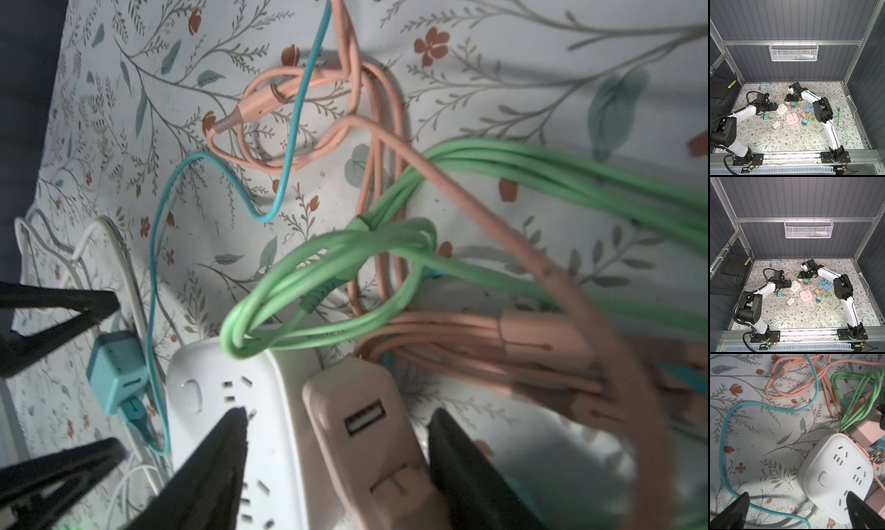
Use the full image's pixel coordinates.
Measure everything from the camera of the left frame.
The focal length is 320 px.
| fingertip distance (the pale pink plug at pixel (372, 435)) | 1.2 centimeters. |
